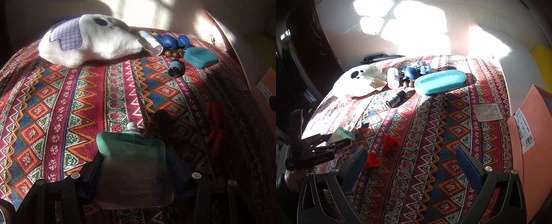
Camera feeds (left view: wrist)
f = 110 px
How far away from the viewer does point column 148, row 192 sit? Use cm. 7.8 centimetres
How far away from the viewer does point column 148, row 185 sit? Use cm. 8.3 centimetres
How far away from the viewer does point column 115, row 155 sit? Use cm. 9.7 centimetres
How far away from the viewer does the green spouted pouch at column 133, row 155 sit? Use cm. 9.9 centimetres
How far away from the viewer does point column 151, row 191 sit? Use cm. 8.0 centimetres
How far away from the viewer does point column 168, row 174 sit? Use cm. 9.3 centimetres
